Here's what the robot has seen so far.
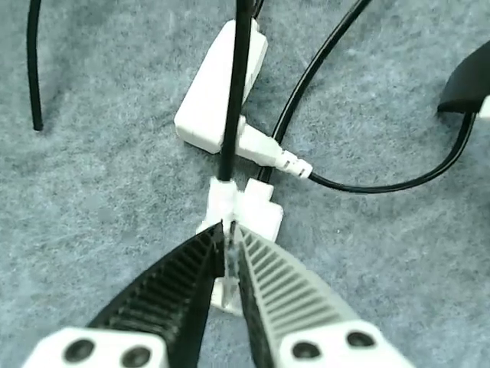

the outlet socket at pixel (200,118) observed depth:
5.0 inches
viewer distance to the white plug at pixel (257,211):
5.6 inches
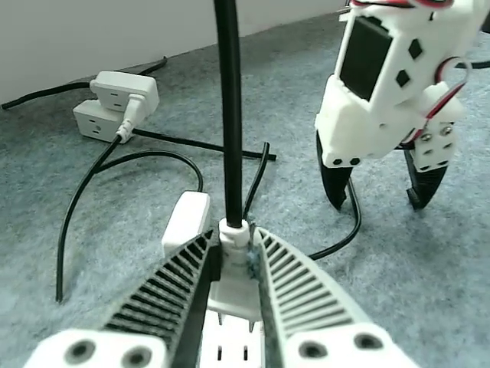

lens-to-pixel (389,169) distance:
11.1 inches
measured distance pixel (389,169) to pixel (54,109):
13.2 inches
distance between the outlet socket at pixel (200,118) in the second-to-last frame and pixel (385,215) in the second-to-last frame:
3.9 inches
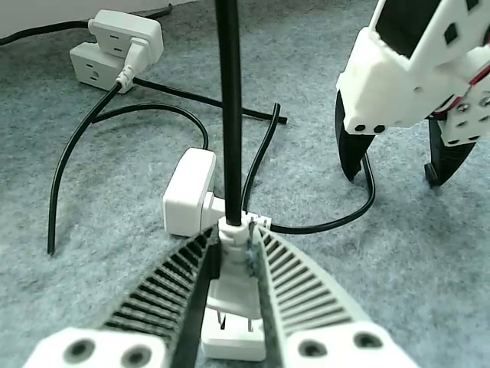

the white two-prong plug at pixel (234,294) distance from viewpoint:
5.0 inches
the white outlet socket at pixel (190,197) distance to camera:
7.1 inches
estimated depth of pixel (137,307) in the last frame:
3.4 inches
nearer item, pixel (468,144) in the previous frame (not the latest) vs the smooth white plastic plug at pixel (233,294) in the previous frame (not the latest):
the smooth white plastic plug at pixel (233,294) in the previous frame (not the latest)
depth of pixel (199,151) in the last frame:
8.2 inches
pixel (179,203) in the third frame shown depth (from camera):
7.0 inches
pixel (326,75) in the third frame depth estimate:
12.9 inches
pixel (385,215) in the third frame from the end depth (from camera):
6.5 inches
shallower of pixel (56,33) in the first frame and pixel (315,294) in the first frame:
pixel (315,294) in the first frame
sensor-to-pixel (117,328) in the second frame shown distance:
3.0 inches
